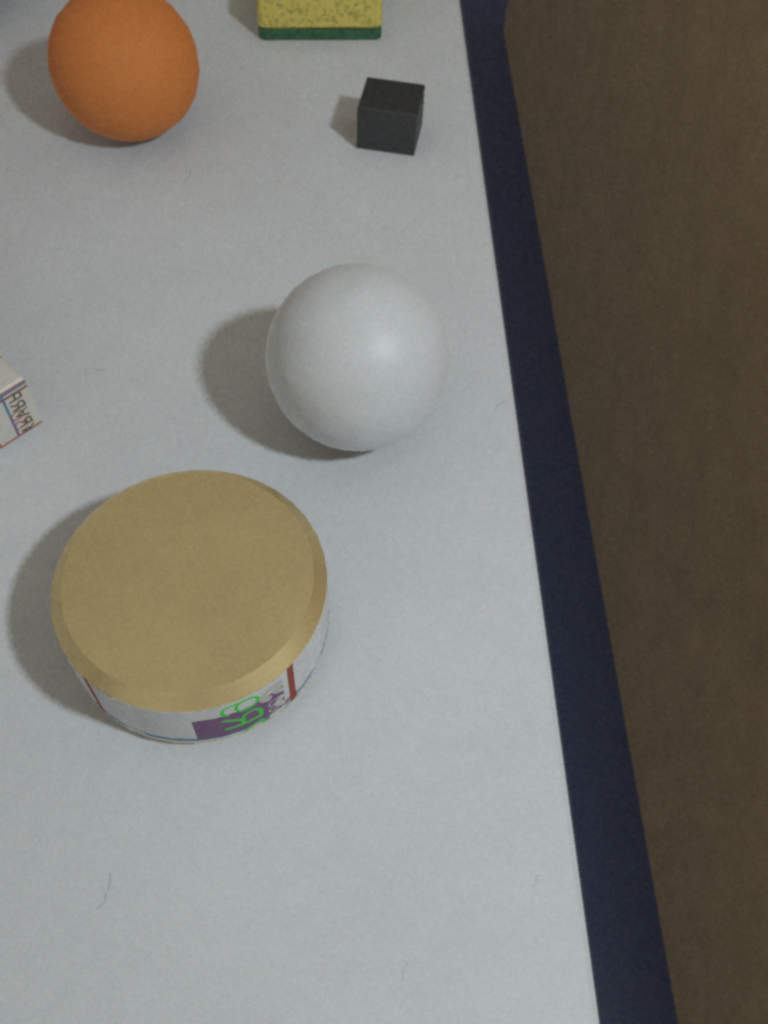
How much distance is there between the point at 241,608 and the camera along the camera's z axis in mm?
292

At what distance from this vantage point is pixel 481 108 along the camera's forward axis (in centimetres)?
183.2

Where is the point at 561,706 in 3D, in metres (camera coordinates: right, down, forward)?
(0.218, 0.238, 1.188)

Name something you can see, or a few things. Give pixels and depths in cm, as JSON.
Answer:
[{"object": "block", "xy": [390, 116], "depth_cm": 44.8}]

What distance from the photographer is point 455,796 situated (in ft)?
0.979

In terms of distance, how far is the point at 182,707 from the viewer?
278 mm

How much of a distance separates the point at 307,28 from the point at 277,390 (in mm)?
273

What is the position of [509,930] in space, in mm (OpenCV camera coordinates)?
(36, 120, 278)

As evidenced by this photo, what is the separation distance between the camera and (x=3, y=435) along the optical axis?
1.180ft

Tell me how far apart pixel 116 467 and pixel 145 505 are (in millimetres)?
57

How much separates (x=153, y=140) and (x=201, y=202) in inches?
2.03

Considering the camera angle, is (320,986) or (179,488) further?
(179,488)

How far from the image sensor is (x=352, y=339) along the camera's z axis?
31.6 cm

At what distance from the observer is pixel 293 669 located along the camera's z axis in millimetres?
292

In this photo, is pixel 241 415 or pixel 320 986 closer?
pixel 320 986

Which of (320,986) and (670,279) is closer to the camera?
(320,986)

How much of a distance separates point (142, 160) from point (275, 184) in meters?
0.065

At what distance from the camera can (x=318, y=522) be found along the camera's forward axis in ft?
1.151
